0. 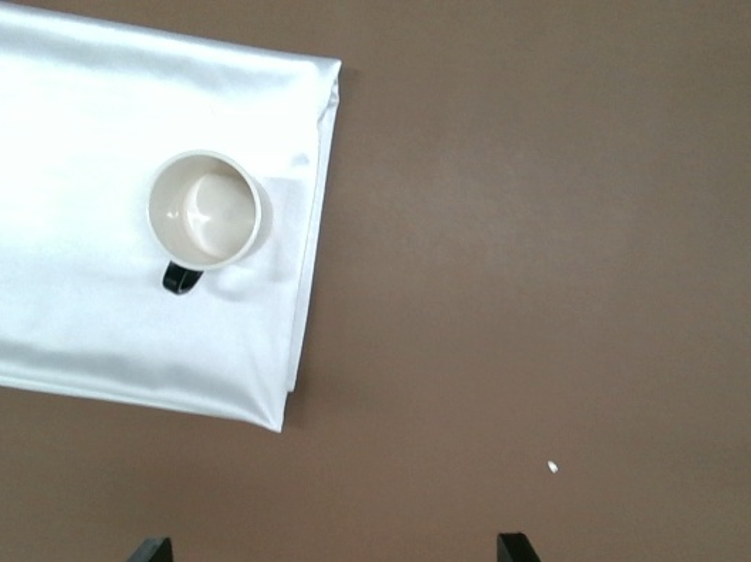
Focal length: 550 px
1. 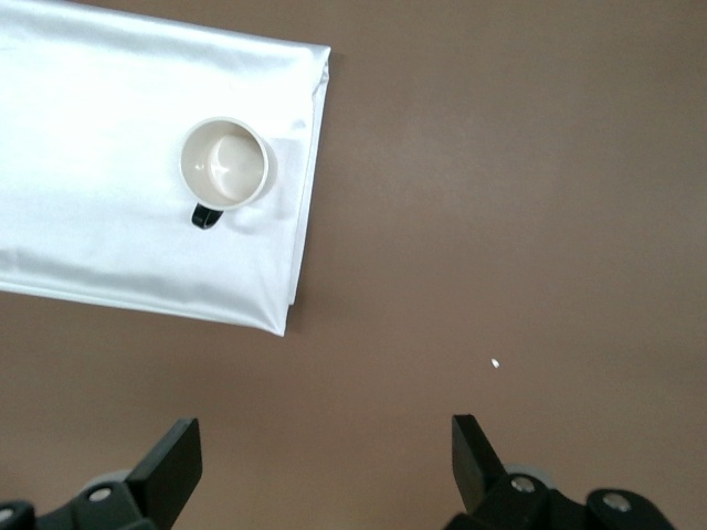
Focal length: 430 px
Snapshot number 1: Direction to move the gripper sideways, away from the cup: right.
